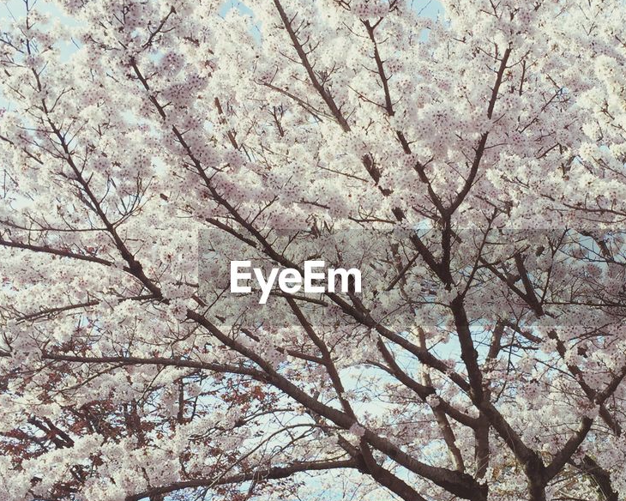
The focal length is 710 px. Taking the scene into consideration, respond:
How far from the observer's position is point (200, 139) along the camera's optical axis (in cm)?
452

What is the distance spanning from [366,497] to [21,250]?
875cm

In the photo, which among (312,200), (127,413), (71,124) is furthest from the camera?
(127,413)

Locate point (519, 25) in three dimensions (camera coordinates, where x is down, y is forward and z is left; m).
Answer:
(-1.51, 4.74, -1.39)

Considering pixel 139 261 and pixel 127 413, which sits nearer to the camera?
pixel 139 261

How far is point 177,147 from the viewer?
4568mm

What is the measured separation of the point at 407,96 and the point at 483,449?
361 cm

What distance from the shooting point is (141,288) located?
5.68 metres

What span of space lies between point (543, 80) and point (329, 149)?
1998 millimetres

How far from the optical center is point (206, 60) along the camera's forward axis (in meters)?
5.51

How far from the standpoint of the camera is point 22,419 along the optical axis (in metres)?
7.52

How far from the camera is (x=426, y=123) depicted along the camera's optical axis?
192 inches

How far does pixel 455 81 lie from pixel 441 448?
6985 millimetres

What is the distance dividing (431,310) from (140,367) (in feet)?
9.33

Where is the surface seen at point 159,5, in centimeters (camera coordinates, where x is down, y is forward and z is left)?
(-144, 432, 90)

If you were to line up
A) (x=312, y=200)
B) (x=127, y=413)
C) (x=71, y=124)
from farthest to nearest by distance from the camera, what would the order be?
(x=127, y=413) → (x=312, y=200) → (x=71, y=124)

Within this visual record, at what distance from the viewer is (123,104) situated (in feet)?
17.5

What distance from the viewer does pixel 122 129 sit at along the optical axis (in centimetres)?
524

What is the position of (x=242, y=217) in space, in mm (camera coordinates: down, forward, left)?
(-244, 5368, 523)

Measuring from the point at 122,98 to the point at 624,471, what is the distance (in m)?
6.38

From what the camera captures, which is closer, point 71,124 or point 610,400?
point 71,124

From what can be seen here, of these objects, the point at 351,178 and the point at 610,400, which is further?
the point at 610,400

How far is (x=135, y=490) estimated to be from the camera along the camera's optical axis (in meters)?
6.14
